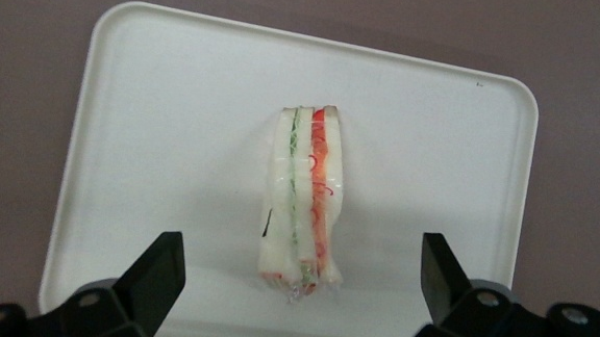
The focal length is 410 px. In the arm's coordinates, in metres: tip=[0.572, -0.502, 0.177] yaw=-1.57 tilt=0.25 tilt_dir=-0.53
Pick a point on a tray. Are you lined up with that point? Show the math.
Tray: at (157, 125)
Spot straight below the gripper: (297, 195)
Gap right in the image ~ -0.109 m
Gap up in the image ~ 0.048 m
Image right, in the arm's axes = (cos(yaw), sin(yaw)) = (cos(-1.57), sin(-1.57)) = (0.001, -1.000)
Image up, in the arm's axes = (-sin(yaw), cos(yaw)) = (1.000, 0.001)
Move = gap right * image right + gap up * image up = -0.109 * (0.001, -1.000) + 0.048 * (1.000, 0.001) = (0.048, 0.109) m
Target = tip + move = (0.572, -0.502) + (0.048, 0.109) = (0.620, -0.393) m
Distance to move = sqrt(0.048**2 + 0.109**2) = 0.119 m
Lined up (within 0.02 m)? 0.119 >= 0.02, so no
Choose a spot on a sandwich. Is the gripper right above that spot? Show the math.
Sandwich: at (303, 202)
Spot straight below the gripper: (297, 195)
Gap right in the image ~ 0.004 m
Gap up in the image ~ -0.004 m
Image right, in the arm's axes = (cos(yaw), sin(yaw)) = (cos(-1.57), sin(-1.57)) = (0.001, -1.000)
Image up, in the arm's axes = (-sin(yaw), cos(yaw)) = (1.000, 0.001)
Move = gap right * image right + gap up * image up = 0.004 * (0.001, -1.000) + (-0.004) * (1.000, 0.001) = (-0.004, -0.004) m
Target = tip + move = (0.572, -0.502) + (-0.004, -0.004) = (0.568, -0.506) m
Distance to move = sqrt((-0.004)**2 + (-0.004)**2) = 0.006 m
Lined up (within 0.02 m)? 0.006 < 0.02, so yes
